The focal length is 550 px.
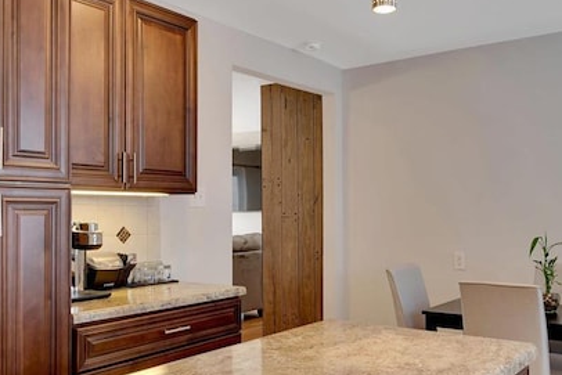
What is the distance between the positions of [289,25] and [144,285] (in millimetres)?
1839

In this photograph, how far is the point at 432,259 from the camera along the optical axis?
4.14 metres

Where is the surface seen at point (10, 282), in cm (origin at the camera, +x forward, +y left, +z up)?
(196, 93, -33)

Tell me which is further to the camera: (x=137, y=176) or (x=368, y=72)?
(x=368, y=72)

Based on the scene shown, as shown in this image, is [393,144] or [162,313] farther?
[393,144]

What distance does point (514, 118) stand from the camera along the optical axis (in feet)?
12.6

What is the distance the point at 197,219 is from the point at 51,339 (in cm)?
135

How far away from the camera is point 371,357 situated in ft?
4.54

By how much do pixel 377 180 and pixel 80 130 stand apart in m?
2.60

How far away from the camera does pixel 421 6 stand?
3205mm

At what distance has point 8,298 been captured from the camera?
1.95 m

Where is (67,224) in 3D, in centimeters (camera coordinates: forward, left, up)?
(215, 81, -14)

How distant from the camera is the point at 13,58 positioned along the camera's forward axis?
202 cm

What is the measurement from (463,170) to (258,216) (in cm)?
524

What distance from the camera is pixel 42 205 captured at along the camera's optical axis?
2.08 meters

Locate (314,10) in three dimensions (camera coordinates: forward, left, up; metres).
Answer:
(3.29, -0.20, 1.03)

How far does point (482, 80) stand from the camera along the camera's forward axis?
398 centimetres

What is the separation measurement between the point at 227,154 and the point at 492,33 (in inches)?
77.0

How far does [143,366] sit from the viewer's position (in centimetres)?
235

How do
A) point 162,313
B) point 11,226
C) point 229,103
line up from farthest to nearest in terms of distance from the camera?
point 229,103 > point 162,313 > point 11,226

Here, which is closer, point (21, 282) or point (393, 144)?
point (21, 282)

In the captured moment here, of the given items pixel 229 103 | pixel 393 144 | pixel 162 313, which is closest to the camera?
pixel 162 313

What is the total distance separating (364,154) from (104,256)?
2467mm
